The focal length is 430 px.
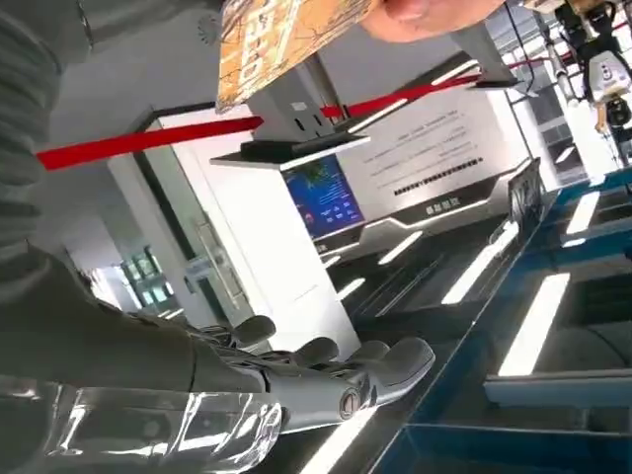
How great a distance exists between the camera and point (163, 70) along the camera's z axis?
2819mm

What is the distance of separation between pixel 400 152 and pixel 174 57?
4.278 meters

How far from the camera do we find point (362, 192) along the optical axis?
6.851 m

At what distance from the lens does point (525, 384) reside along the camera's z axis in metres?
2.233

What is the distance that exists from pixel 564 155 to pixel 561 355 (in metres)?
3.447

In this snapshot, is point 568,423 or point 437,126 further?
point 437,126

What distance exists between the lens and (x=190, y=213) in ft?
11.341

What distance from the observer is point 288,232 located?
3.655 metres

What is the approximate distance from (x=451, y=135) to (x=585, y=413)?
15.058ft

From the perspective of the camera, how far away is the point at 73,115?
2817mm

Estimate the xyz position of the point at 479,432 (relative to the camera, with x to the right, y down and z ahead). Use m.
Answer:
(0.810, 0.967, 2.075)

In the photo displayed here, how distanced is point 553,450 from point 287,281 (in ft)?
7.172

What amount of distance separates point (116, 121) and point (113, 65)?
2.630 feet

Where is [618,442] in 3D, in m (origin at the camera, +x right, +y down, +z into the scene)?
(1.246, 0.848, 1.697)

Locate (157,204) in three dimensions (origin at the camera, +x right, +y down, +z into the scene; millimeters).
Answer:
(-1360, -276, 3723)

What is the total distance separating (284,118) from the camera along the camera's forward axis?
1.335 meters

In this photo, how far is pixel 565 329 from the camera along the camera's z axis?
9.835ft

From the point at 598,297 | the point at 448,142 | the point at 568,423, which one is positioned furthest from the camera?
the point at 448,142

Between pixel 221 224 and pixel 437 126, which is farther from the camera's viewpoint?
pixel 437 126

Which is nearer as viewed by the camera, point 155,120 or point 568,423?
point 568,423

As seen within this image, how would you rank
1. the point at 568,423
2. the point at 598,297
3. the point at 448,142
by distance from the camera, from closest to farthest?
the point at 568,423 → the point at 598,297 → the point at 448,142

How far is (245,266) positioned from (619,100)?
132.67 inches

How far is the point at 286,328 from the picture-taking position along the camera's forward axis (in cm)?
340.7
